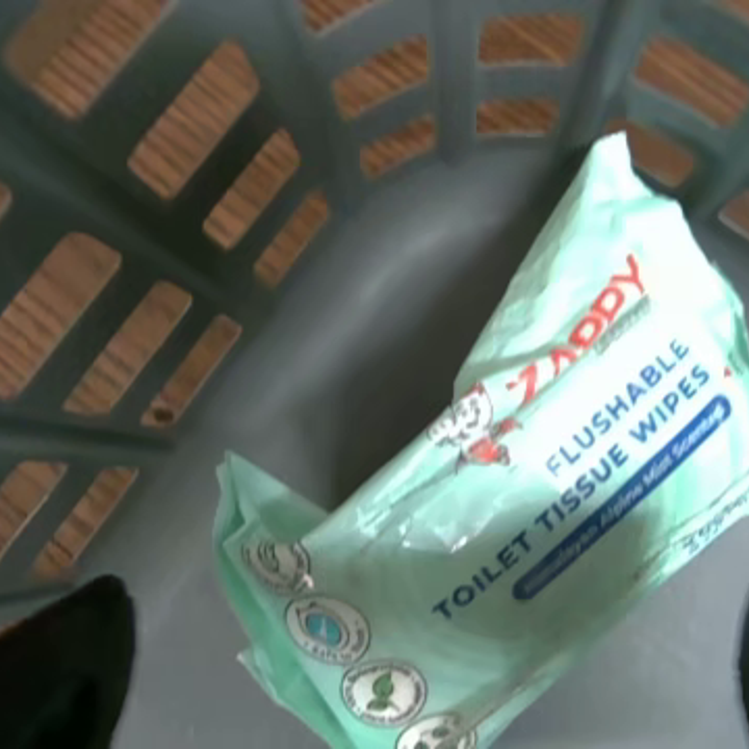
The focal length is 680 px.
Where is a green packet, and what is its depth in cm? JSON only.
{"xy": [423, 600], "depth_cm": 10.9}
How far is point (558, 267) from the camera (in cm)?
11.7
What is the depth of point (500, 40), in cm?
12.1
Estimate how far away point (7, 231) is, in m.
0.082
